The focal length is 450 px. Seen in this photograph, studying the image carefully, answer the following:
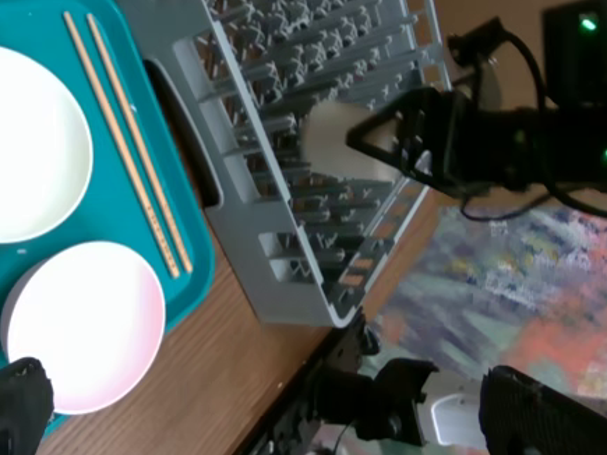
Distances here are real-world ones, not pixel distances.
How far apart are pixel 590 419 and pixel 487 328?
1087mm

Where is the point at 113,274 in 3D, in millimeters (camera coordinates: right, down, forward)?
(-149, 37, 345)

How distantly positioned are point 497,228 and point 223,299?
26.66 inches

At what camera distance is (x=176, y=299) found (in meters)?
0.42

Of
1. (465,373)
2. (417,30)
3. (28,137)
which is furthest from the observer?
(465,373)

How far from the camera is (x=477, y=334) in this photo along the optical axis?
1.09 meters

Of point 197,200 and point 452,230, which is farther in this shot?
point 452,230

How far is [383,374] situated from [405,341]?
2.425ft

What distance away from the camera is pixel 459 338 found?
3.688ft

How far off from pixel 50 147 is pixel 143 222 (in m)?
0.11

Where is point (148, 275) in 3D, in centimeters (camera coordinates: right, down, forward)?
(-12.2, 3.8, 34.9)

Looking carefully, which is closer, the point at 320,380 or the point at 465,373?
the point at 320,380

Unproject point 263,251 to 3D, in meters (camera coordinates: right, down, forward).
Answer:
(-0.042, 0.025, 0.461)

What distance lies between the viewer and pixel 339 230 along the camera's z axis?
61.2 cm

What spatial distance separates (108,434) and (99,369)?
0.08 metres

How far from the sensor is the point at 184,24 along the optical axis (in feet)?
1.14

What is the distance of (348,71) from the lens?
2.030 ft

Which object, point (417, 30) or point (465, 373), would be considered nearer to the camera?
point (417, 30)

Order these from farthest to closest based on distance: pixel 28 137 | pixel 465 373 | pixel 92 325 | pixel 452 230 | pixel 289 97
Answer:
pixel 465 373, pixel 452 230, pixel 289 97, pixel 92 325, pixel 28 137

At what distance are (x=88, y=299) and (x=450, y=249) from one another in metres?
0.85

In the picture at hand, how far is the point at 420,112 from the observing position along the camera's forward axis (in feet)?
1.16

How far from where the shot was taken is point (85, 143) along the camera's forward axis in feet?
1.00

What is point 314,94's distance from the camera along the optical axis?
1.836 ft
